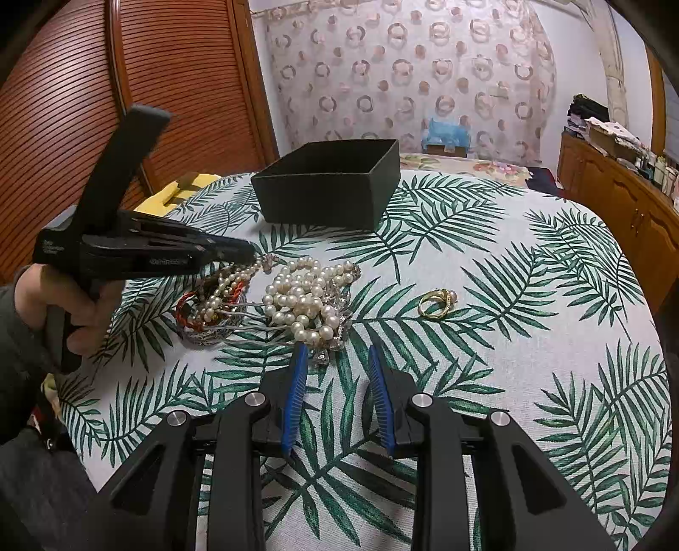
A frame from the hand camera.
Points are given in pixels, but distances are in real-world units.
how far the spot at <536, 314> from the spot at <301, 132>
roughly 242.1 cm
Depth check: is the spot at <355, 259> in front of the spot at <536, 314> from the camera's point of view? Answer yes or no.
no
Compute the depth of the spot at <301, 132> in camera coordinates.
roughly 205.6 cm
camera to the spot at <458, 96> distance pls
roughly 142.4 cm
what's the real distance the spot at <453, 301> to the spot at <298, 159>
roughly 26.4 cm
The spot at <217, 255> or the spot at <298, 159>, which one's closer?
the spot at <217, 255>
Please report the distance between the lens and the spot at <453, 301>.
roughly 15.9 cm
